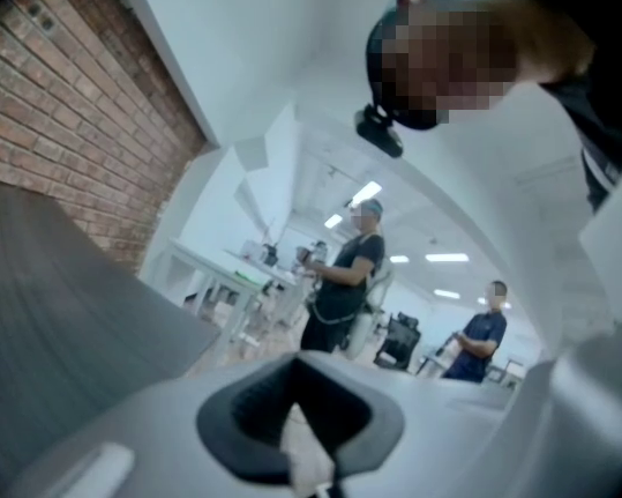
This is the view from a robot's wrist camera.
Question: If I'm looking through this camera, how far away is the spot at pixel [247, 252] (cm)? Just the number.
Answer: 221.4

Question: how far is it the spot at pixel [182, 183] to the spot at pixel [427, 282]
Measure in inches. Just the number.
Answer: 242.6

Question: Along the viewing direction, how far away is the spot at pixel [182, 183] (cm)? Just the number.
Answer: 90.4

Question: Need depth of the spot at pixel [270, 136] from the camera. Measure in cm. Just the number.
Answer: 109.4

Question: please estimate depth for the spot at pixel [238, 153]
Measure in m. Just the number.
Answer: 1.088

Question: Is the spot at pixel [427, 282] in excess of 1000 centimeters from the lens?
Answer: no

